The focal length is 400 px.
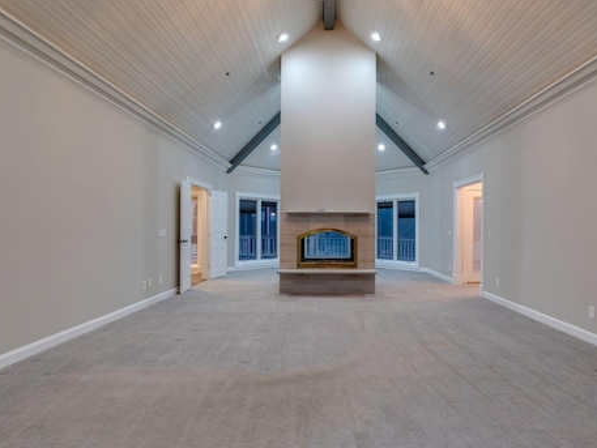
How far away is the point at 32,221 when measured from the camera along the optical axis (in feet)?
11.8

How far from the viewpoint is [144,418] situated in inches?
93.8

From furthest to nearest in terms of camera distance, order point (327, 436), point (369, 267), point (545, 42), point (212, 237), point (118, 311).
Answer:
1. point (212, 237)
2. point (369, 267)
3. point (118, 311)
4. point (545, 42)
5. point (327, 436)

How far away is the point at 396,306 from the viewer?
19.1 ft

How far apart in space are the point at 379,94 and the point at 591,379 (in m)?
7.08

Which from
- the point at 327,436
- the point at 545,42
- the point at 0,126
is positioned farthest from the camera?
the point at 545,42

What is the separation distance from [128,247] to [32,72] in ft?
7.88

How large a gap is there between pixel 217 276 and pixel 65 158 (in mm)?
5652

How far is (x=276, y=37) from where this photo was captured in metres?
6.49

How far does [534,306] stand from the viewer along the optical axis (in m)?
4.89

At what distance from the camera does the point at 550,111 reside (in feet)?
15.0

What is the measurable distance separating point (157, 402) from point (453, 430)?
70.9 inches

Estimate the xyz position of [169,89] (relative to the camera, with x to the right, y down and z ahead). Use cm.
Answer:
(-177, -186, 567)

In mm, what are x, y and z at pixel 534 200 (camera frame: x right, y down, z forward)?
(3017, -300, 4932)

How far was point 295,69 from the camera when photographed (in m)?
7.10

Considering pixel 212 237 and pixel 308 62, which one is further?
pixel 212 237

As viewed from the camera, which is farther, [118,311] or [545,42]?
[118,311]

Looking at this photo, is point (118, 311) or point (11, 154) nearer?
point (11, 154)

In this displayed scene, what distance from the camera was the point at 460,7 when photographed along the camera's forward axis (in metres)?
4.41

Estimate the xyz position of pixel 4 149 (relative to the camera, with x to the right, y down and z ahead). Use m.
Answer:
(-2.28, -0.58, 3.28)

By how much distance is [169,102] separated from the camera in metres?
5.95

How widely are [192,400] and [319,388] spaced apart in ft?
2.76

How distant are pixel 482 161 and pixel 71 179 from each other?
602 cm
